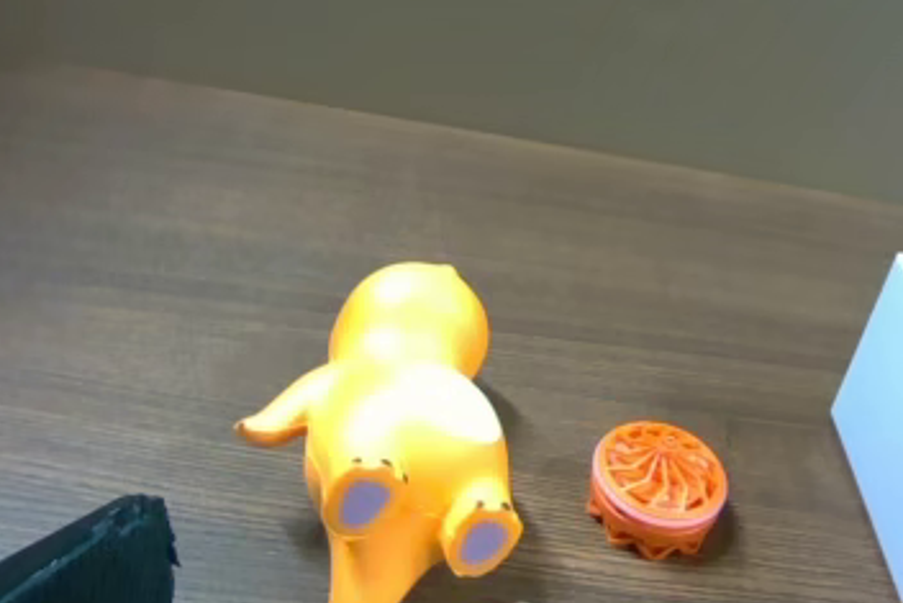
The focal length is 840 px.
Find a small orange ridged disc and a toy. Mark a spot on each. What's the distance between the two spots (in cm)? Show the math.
Small orange ridged disc: pixel (658, 501), depth ≈ 30.3 cm
Toy: pixel (388, 409), depth ≈ 25.1 cm
Offset in the image plane ≈ 9.7 cm
Depth offset = 30.3 - 25.1 = 5.2 cm
Straight-line distance = √(offset in the image plane² + depth offset²) = √(9.7² + 5.2²) = 11.0 cm
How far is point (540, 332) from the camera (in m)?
0.420
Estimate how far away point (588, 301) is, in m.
0.451
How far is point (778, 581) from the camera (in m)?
0.309
